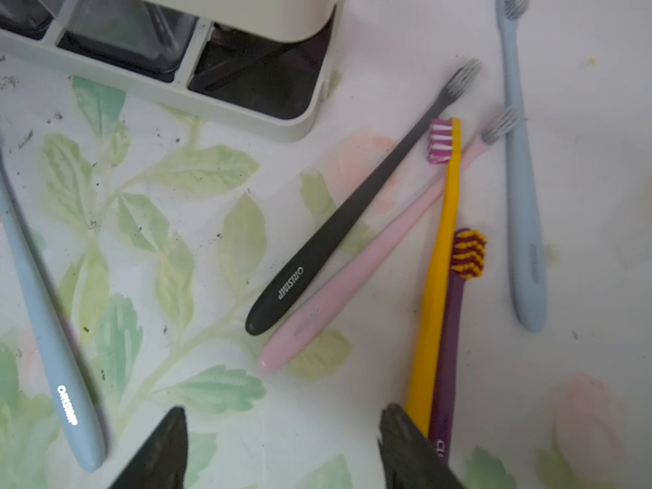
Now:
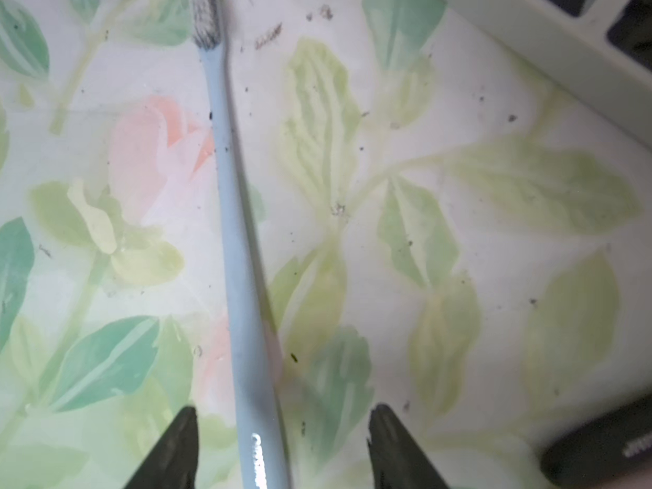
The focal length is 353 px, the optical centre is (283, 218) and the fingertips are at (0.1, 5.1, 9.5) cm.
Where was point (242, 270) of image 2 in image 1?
[33, 284]
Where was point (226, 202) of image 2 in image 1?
[14, 244]
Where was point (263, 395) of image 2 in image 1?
[65, 362]
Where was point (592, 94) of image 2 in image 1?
[207, 115]
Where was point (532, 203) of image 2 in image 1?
[201, 181]
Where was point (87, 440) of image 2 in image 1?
out of view
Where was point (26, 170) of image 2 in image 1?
out of view
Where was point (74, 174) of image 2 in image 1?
out of view
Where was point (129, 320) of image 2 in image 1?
out of view
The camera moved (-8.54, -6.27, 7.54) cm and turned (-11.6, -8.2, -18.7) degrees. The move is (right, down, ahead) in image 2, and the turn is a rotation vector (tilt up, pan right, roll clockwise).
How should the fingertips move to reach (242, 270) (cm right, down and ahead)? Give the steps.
Match in image 1: (33, 284)
Lens distortion: small
Without the rotation = (33, 284) rotated by (11.6, 8.2, 18.7) degrees = (105, 142)
Shift in x = 105 − 242 = -137 px
Pixels from centre = 105 − 283 = -178 px
Depth = (focal length × move right − pixels from centre × move ahead) ÷ shift = (353 × (-8.54) − (-178) × 7.54) ÷ (-137) = (-3014.62 − (-1342.12)) ÷ (-137) = -1672.5 ÷ (-137) = 12.2 cm
Right of the camera = (x − centre x) × depth ÷ focal length = (242 − 283) × 12.2 ÷ 353 = -1.4 cm
Down from the camera = (y − centre y) × depth ÷ focal length = (270 − 218) × 12.2 ÷ 353 = 1.8 cm
From the fingertips = (right, down, depth) − fingertips = (-1.4, 1.8, 12.2) − (0.1, 5.1, 9.5) = (-1.5, -3.3, 2.7) cm
Between the fingers? no
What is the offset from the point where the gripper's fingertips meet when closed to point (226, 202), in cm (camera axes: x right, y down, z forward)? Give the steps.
Match in image 1: (14, 244)
Lens distortion: small
Without the rotation = (14, 244) rotated by (11.6, 8.2, 18.7) degrees = (96, 100)
Shift in x = 96 − 226 = -130 px
Pixels from centre = 96 − 283 = -187 px
Depth = (focal length × move right − pixels from centre × move ahead) ÷ shift = (353 × (-8.54) − (-187) × 7.54) ÷ (-130) = (-3014.62 − (-1409.98)) ÷ (-130) = -1604.64 ÷ (-130) = 12.3 cm
Right of the camera = (x − centre x) × depth ÷ focal length = (226 − 283) × 12.3 ÷ 353 = -2.0 cm
Down from the camera = (y − centre y) × depth ÷ focal length = (202 − 218) × 12.3 ÷ 353 = -0.6 cm
From the fingertips = (right, down, depth) − fingertips = (-2.0, -0.6, 12.3) − (0.1, 5.1, 9.5) = (-2.1, -5.7, 2.8) cm
Between the fingers? no
